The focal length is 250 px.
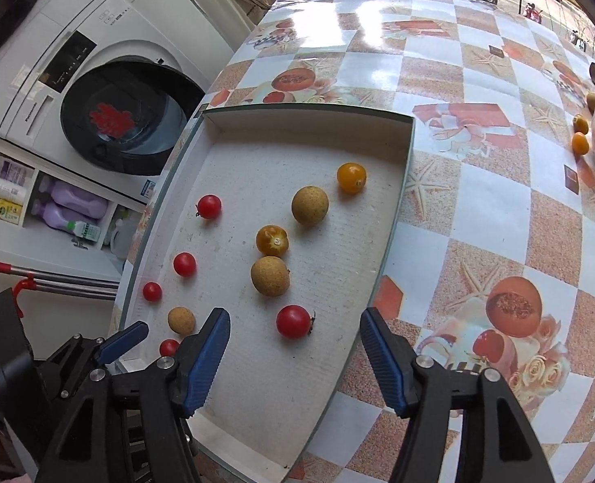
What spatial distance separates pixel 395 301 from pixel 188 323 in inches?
6.41

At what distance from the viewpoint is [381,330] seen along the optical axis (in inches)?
3.64

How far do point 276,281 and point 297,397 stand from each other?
8.8 cm

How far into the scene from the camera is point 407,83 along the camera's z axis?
0.188 meters

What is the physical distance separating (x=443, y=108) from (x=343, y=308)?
0.190 metres

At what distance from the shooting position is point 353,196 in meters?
0.179

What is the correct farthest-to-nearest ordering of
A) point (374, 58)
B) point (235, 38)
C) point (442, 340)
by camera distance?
point (235, 38)
point (374, 58)
point (442, 340)

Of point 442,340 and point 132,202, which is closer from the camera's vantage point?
point 442,340

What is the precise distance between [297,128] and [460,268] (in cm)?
17.3

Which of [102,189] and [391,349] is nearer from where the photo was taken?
[391,349]

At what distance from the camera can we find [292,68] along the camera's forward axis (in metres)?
0.246

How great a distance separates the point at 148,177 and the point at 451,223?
38.23 inches

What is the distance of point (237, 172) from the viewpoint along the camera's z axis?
0.226 m

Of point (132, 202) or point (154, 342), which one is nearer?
point (154, 342)

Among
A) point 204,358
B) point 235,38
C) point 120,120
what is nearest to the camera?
point 204,358

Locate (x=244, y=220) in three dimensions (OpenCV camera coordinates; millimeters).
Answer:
(-44, -18, 208)

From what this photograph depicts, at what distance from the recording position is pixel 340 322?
0.527ft

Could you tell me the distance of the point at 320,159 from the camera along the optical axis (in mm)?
197

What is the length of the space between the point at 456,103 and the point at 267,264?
21.5 cm

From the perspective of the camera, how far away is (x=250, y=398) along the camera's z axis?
0.547 feet

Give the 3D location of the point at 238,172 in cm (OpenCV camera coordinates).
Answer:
(-5.5, -6.5, 22.5)

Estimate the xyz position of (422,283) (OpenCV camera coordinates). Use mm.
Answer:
(83, 28, 150)

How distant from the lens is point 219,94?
0.282m
